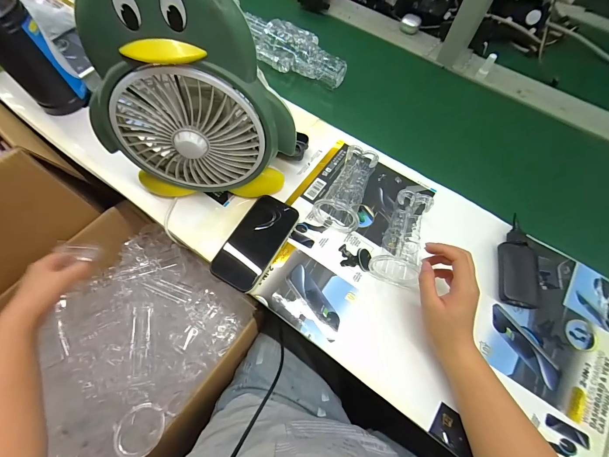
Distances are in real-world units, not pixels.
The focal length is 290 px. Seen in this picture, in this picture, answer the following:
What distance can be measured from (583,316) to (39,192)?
0.886m

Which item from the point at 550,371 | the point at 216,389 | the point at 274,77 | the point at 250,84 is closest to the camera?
the point at 250,84

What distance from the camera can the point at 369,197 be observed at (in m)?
0.488

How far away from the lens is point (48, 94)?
516mm

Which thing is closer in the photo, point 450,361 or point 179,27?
point 179,27

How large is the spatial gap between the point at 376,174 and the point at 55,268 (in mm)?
528

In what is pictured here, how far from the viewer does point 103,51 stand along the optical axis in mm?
292

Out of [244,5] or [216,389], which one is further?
[244,5]

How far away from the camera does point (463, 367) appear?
330 millimetres

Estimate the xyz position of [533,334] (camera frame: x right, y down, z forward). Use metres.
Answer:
(0.315, 0.146, 0.398)

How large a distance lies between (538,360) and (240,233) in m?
0.580

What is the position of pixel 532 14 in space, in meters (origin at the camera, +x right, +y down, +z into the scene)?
(0.528, -0.494, 0.669)

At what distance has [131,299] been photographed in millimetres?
608

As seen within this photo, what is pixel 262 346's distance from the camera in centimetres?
54.8

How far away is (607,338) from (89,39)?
720 millimetres

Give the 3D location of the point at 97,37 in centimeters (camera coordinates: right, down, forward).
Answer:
(-20.2, -18.6, 28.2)

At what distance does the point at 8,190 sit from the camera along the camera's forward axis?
0.476 meters

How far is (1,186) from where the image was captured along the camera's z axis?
0.466 m

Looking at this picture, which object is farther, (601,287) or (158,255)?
(158,255)

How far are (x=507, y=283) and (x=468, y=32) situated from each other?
0.507 m

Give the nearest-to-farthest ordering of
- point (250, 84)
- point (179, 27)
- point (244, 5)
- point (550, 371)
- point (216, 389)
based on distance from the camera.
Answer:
point (179, 27) → point (250, 84) → point (550, 371) → point (216, 389) → point (244, 5)

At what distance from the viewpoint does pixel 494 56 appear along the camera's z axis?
1.954 ft

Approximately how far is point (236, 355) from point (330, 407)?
0.190m
